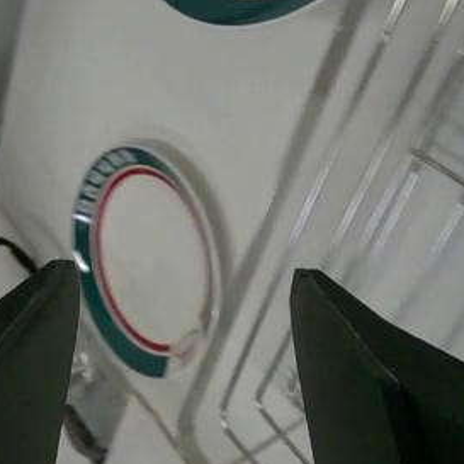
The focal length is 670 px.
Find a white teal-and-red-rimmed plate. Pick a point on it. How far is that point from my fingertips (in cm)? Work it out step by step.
Where the fingertips would meet: pixel (180, 280), depth ≈ 14.9 cm
White teal-and-red-rimmed plate: pixel (148, 259), depth ≈ 58.4 cm
Forward = object depth - fingertip depth = 58.4 - 14.9 = 43.5 cm
Right of the fingertips ≈ -3.5 cm
Down from the fingertips ≈ 4.4 cm
Distance = √(forward² + right² + down²) = √(43.5² + (-3.5)² + 4.4²) = 43.9 cm
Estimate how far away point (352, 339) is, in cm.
9.8
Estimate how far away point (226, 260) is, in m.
0.516
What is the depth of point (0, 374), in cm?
8.7
